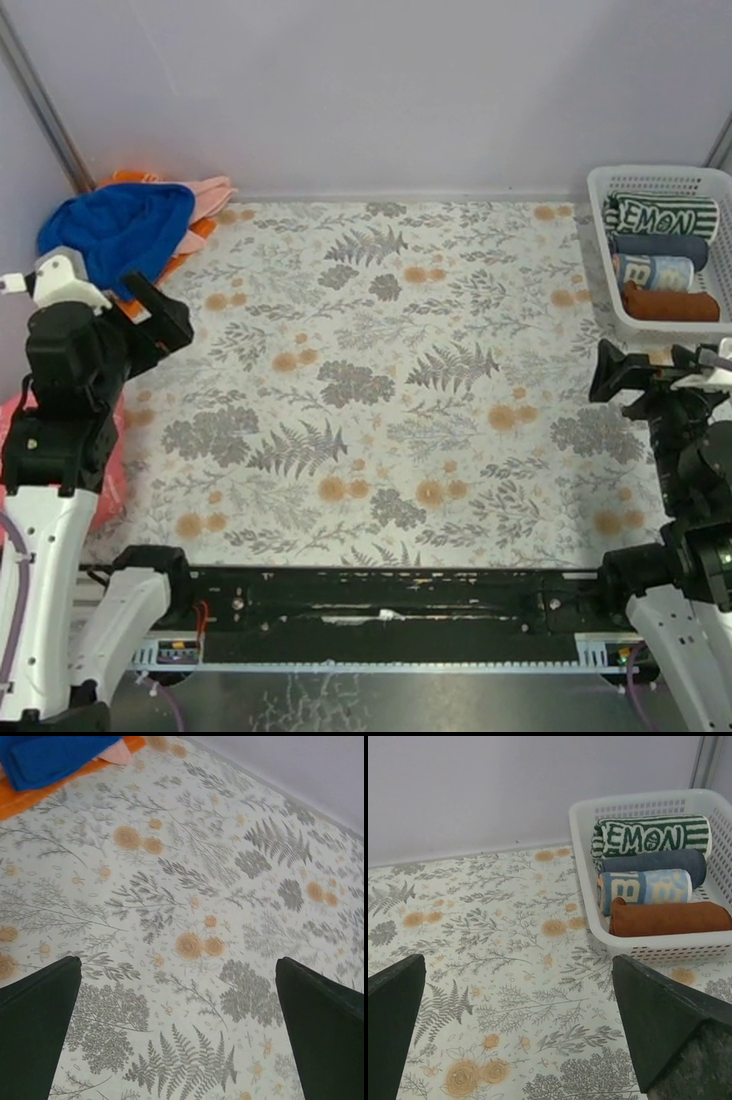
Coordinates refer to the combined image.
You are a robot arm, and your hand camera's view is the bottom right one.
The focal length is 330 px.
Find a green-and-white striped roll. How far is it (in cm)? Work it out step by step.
Position in the image: (650, 835)
Edge pixels: (591, 843), (711, 833)
Size in pixels = sqrt((711 - 591)^2 + (843 - 833)^2) = 120 px
Real size ≈ 19.7 cm
Distance = focal length * real size / size in pixels = 330 * 19.7 / 120 = 54.2 cm
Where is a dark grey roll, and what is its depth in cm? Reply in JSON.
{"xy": [654, 861], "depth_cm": 52.8}
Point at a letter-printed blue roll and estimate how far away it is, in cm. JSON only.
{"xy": [643, 886], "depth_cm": 48.5}
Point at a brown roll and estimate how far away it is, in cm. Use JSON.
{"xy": [669, 918], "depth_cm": 42.7}
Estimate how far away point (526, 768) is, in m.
0.62
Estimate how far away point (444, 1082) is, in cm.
40.3
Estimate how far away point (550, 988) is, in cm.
47.0
